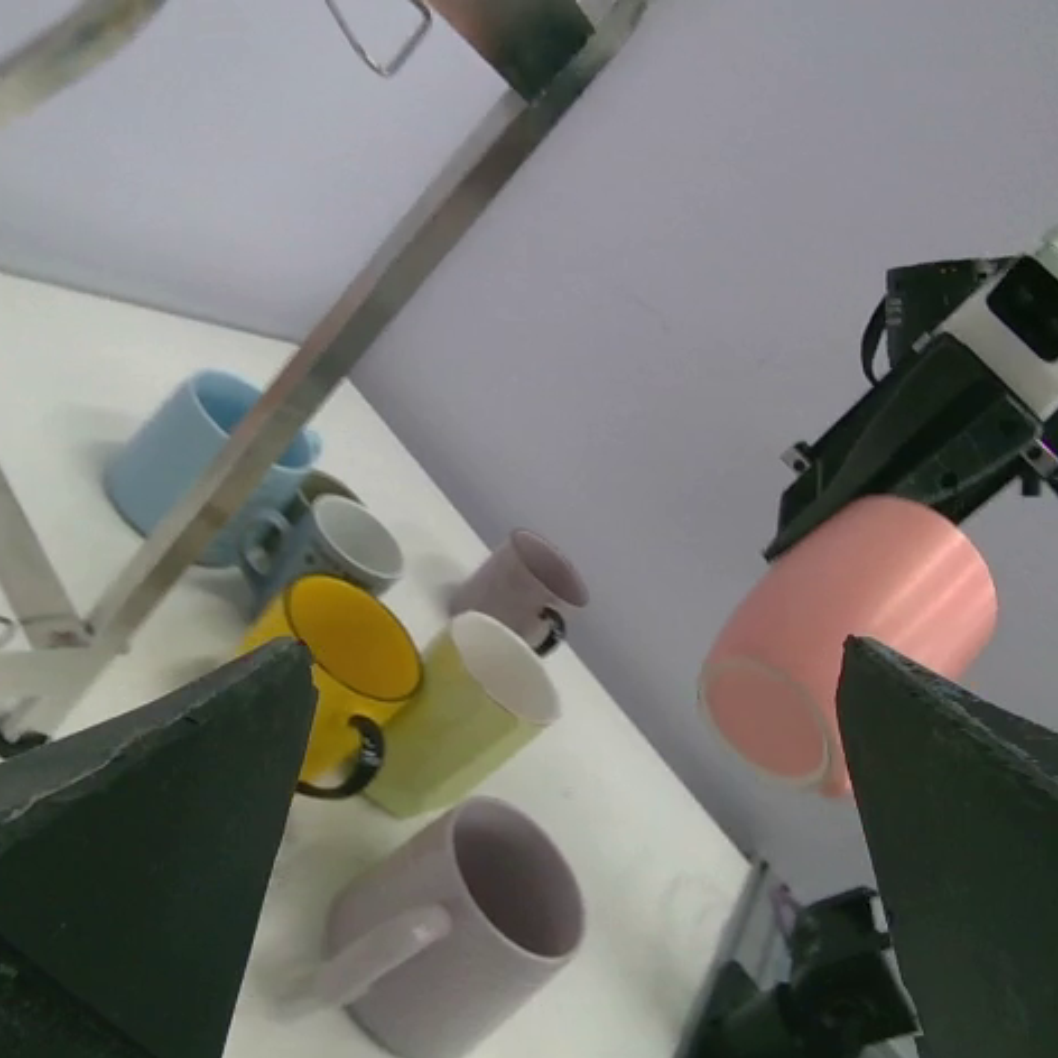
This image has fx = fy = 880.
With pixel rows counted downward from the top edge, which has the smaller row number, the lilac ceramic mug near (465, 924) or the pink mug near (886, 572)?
the pink mug
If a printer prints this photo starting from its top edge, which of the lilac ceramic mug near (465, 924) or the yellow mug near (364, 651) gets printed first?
the yellow mug
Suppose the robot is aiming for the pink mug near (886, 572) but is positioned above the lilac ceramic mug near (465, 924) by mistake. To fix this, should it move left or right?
right
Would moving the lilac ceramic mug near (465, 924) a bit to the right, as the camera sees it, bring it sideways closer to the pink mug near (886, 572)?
yes
